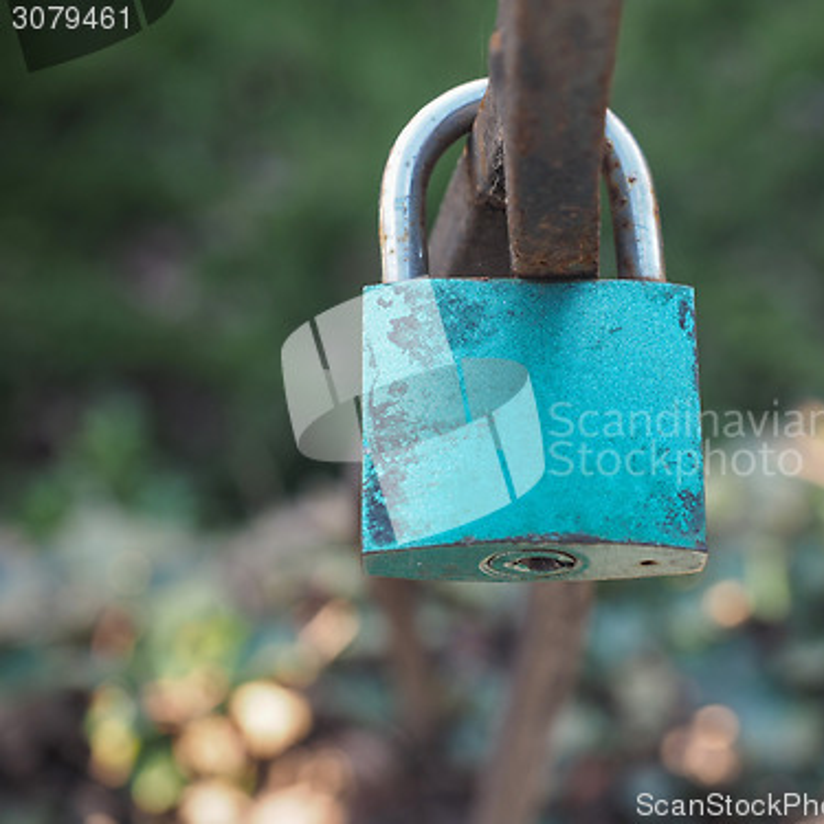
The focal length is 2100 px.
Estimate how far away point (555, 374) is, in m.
0.248
